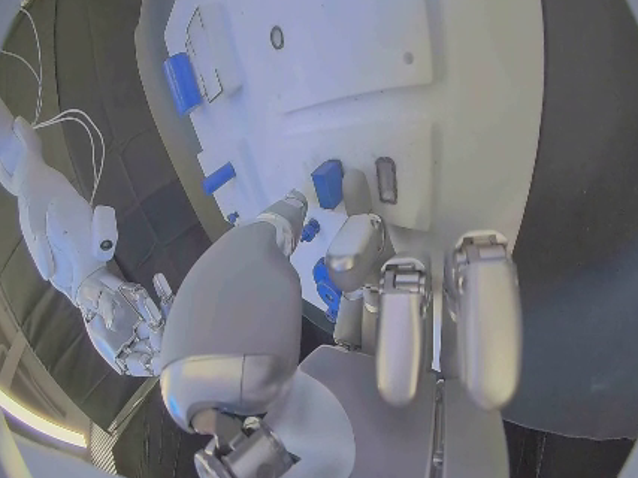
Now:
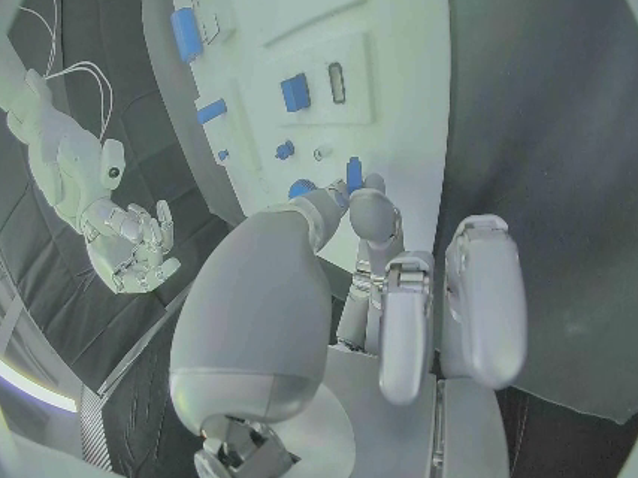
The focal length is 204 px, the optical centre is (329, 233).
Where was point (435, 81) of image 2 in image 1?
[508, 196]
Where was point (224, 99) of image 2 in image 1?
[232, 163]
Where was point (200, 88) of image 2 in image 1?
[203, 141]
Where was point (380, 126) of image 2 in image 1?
[435, 230]
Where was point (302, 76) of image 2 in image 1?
[338, 164]
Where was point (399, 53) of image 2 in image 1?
[471, 157]
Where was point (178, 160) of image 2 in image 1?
[181, 196]
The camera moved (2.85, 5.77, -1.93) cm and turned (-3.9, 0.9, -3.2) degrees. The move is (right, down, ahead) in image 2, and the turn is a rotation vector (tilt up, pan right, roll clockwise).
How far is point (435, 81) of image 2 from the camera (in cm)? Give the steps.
Same point in image 1: (508, 196)
Lens distortion: too large to triangulate
Depth by eye ≈ 10.0 cm
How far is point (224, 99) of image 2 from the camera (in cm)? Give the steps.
Same point in image 1: (232, 163)
Lens distortion: too large to triangulate
Depth by eye ≈ 22.8 cm
